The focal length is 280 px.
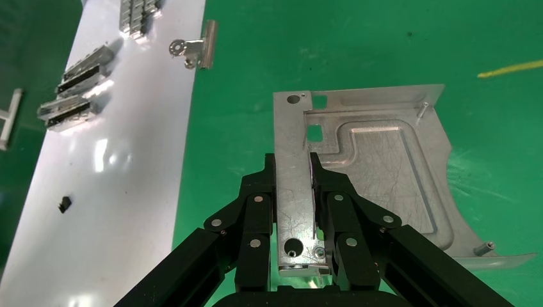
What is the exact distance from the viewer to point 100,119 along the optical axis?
0.563 meters

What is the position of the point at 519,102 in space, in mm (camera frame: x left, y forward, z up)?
(-203, 226, 45)

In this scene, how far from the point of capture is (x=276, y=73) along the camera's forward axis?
315 millimetres

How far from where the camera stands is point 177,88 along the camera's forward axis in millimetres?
515

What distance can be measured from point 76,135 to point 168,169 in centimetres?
26.8

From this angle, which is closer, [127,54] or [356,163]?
[356,163]

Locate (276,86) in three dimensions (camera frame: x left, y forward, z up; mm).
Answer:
(-5, 309, 78)

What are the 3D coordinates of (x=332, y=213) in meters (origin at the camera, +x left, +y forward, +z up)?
(-0.024, 0.110, -0.022)

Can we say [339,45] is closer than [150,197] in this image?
Yes

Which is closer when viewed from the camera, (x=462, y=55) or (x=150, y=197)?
(x=462, y=55)

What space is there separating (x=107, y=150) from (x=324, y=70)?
444 millimetres

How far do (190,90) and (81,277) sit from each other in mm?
366

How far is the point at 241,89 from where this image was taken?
1.062 ft

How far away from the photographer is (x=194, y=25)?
1.818ft

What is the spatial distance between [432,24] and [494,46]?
58 millimetres

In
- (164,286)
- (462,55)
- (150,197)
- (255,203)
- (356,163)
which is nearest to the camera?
(164,286)

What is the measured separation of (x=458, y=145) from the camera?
0.757 feet

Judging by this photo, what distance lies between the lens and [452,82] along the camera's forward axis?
25.0cm

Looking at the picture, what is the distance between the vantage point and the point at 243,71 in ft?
1.086

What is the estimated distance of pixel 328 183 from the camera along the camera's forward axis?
13.3cm

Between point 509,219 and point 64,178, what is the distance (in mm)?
680

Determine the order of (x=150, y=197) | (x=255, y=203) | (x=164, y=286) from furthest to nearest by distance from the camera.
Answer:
(x=150, y=197) → (x=255, y=203) → (x=164, y=286)
